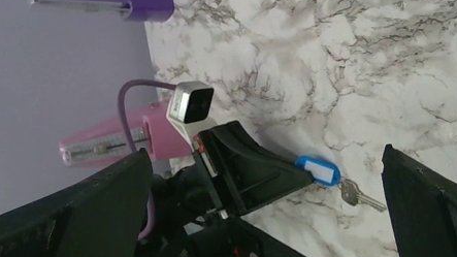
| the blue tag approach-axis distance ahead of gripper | 126mm |
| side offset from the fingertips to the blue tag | 51mm to the right |
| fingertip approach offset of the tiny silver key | 103mm |
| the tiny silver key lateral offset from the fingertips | 74mm to the right |
